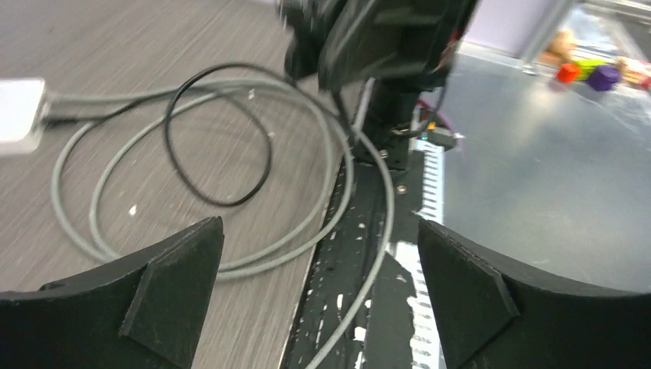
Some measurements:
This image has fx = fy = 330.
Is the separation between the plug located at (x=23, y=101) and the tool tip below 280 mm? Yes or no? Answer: no
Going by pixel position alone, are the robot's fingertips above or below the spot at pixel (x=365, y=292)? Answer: above
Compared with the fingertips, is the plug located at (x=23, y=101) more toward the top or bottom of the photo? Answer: top
